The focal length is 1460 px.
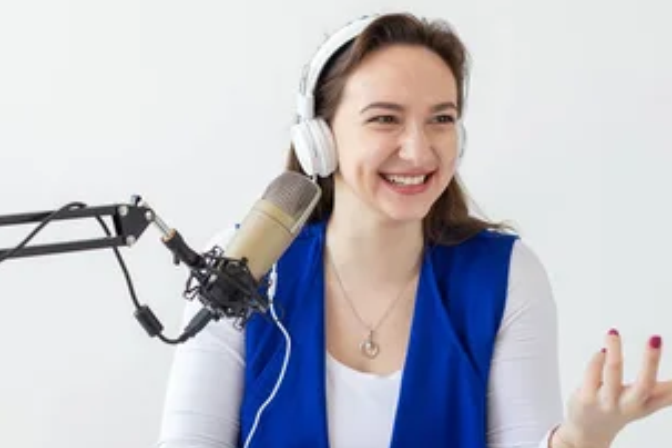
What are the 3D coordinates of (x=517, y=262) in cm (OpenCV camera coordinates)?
(26, 6, 211)

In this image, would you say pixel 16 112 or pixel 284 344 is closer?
pixel 284 344

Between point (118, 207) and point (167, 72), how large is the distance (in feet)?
6.59

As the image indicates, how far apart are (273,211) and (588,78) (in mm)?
2159

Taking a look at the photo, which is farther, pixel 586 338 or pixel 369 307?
pixel 586 338

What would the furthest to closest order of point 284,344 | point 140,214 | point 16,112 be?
point 16,112 > point 284,344 > point 140,214

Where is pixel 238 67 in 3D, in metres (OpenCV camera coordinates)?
(-0.23, -0.37, 3.43)

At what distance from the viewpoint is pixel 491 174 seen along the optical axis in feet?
11.5

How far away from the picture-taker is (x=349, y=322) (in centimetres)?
207

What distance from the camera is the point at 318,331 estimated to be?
2023mm

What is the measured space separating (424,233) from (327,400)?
31 centimetres

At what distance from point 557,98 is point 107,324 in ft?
3.94

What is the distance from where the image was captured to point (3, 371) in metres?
3.46

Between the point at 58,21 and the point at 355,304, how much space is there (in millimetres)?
1575

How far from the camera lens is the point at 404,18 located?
6.85ft

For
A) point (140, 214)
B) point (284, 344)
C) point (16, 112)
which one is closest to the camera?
point (140, 214)

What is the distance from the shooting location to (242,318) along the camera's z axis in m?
1.46

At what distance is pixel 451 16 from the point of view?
346cm

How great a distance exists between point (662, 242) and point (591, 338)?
11.4 inches

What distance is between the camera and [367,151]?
6.53ft

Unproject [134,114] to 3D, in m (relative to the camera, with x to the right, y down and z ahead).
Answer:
(-0.47, -0.26, 3.41)

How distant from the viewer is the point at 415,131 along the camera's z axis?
78.6 inches

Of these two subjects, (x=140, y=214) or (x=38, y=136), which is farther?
(x=38, y=136)
